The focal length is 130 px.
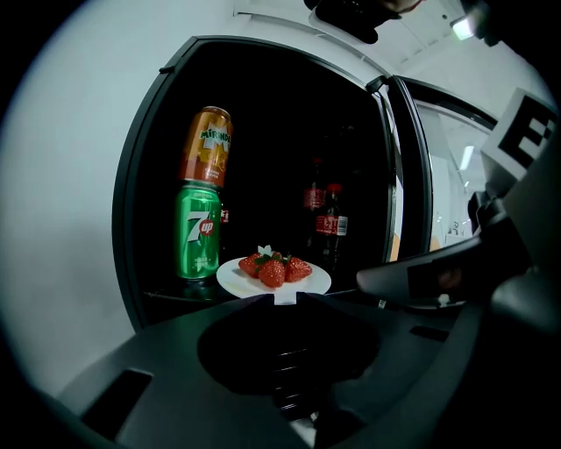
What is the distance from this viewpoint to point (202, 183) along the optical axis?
133mm

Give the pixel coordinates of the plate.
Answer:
[232,276]

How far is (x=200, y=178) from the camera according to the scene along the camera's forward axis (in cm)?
12.9

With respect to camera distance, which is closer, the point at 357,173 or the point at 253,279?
the point at 253,279

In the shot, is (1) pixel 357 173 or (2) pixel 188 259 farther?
(1) pixel 357 173

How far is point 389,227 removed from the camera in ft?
0.58

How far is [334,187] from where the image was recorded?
21.9cm

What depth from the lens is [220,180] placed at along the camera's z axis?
0.492ft

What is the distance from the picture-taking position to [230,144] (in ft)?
0.52

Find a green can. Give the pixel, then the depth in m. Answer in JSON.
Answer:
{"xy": [198, 231], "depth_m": 0.133}

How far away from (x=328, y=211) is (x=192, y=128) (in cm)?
22.7

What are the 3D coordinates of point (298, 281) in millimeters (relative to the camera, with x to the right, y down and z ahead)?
(20, 68, 149)

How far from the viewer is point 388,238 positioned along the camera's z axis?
0.18 m

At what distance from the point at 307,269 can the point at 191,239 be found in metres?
0.14

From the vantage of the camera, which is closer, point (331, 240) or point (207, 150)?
point (207, 150)

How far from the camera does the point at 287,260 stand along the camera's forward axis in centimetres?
15.4

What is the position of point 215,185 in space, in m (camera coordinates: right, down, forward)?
(-0.079, -0.046, 0.144)

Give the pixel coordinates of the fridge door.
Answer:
[412,174]

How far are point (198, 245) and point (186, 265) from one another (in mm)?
28

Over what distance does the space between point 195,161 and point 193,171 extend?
0.01 m

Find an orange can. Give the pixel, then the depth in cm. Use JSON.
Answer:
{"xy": [205, 146], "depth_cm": 12.7}
